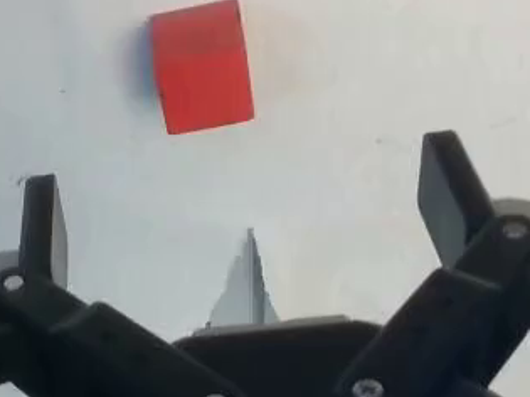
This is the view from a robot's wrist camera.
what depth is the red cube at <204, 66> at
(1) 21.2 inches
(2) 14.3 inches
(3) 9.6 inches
1
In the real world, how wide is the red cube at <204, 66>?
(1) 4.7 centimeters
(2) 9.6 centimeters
1
